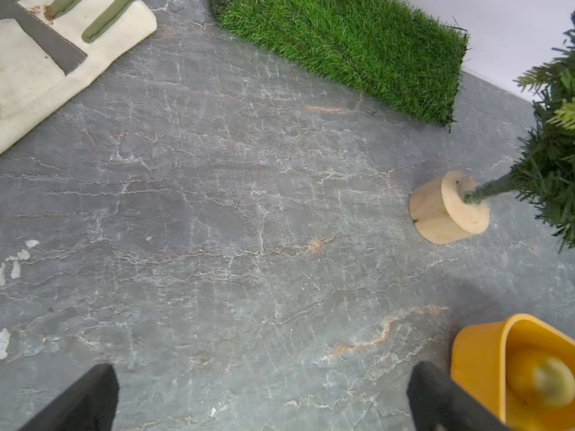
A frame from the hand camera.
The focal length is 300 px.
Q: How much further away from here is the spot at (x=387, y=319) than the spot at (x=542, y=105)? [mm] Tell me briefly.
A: 106 mm, approximately.
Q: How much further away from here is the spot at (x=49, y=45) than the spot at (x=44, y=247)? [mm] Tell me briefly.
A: 41 mm, approximately.
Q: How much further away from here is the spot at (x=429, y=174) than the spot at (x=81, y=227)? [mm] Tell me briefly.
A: 214 mm, approximately.
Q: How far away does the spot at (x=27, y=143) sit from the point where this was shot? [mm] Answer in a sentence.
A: That's 234 mm.
